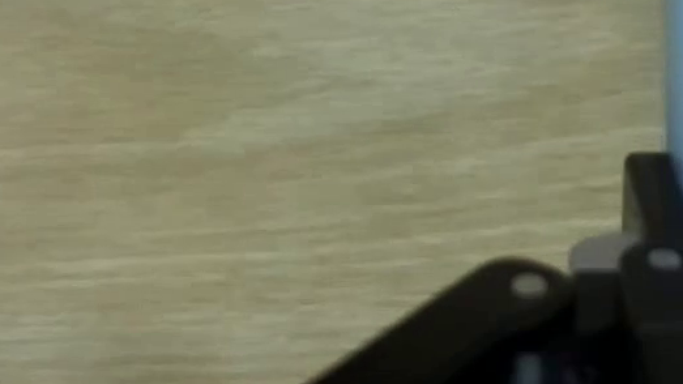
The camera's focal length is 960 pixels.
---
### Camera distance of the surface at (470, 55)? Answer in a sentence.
The camera is 7.9 inches from the surface at (470, 55).

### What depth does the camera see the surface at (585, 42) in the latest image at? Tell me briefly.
Depth: 7.6 inches.

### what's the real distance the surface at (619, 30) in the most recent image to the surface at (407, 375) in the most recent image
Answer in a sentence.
The distance is about 4.4 inches.

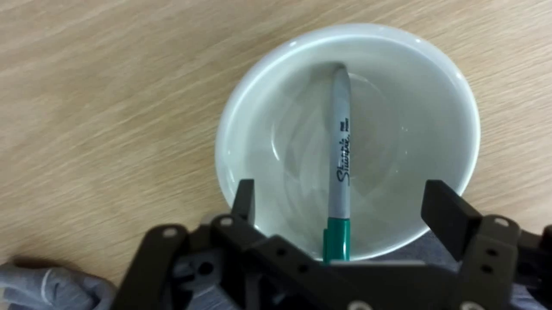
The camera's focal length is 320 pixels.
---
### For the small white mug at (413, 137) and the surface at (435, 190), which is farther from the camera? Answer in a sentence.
The small white mug at (413, 137) lies farther out.

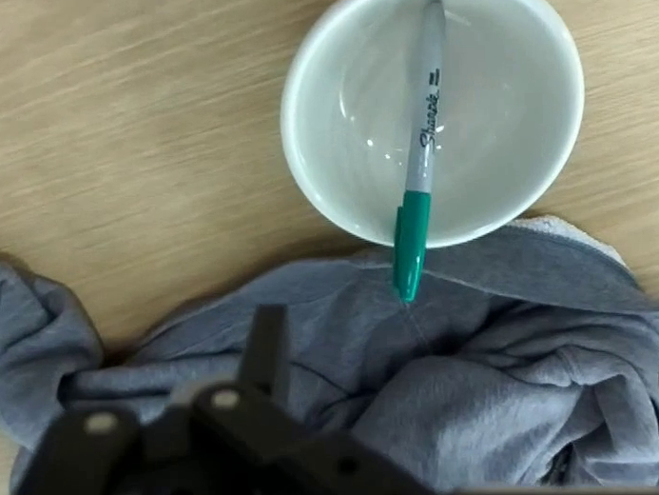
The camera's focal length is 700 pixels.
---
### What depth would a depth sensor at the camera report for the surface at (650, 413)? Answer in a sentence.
It's roughly 14.6 inches from the lens.

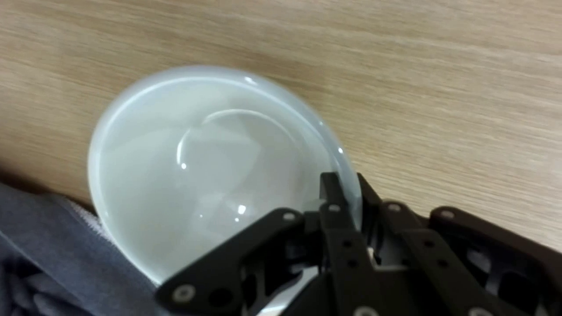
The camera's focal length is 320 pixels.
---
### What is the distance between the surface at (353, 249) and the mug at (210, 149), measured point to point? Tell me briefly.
roughly 4.6 inches

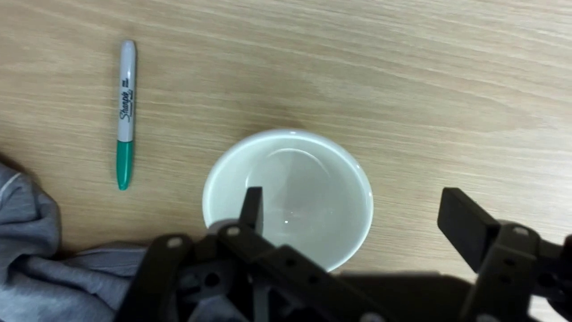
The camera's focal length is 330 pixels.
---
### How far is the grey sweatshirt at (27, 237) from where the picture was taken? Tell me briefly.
12.0 inches, roughly.

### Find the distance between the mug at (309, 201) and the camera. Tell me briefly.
12.5 inches.

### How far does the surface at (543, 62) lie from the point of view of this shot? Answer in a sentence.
That's 10.4 inches.

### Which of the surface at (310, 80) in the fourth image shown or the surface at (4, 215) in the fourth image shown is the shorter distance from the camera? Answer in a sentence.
The surface at (310, 80) in the fourth image shown is the nearer one.

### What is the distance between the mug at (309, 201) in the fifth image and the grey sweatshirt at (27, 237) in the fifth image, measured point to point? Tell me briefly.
Roughly 10.4 inches.

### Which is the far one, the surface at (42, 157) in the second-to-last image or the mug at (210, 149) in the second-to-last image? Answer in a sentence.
It's the surface at (42, 157) in the second-to-last image.

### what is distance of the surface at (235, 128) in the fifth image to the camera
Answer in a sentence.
The depth is 11.6 inches.

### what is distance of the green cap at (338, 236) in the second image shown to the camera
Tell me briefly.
Maybe 6.7 inches.

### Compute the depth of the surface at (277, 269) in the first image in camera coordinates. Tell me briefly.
8.8 inches from the camera.

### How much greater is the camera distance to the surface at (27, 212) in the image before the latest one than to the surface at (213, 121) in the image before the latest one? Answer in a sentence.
The surface at (27, 212) in the image before the latest one sits 1.9 inches further back.

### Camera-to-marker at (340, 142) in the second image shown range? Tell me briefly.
7.0 inches.

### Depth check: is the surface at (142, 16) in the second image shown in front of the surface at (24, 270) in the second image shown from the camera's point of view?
Yes

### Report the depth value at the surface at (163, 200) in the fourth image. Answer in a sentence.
The depth is 7.1 inches.

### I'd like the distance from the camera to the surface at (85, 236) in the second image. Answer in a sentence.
I'd say 10.1 inches.

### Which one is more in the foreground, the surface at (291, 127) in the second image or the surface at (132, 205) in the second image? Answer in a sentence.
The surface at (291, 127) in the second image is closer to the camera.

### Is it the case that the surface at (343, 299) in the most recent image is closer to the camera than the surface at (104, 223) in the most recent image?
Yes

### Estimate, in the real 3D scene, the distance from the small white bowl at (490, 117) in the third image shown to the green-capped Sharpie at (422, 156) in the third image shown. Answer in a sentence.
It's about 2.1 inches.

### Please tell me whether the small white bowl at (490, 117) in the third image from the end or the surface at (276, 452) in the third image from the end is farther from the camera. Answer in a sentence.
The farther one is the small white bowl at (490, 117) in the third image from the end.

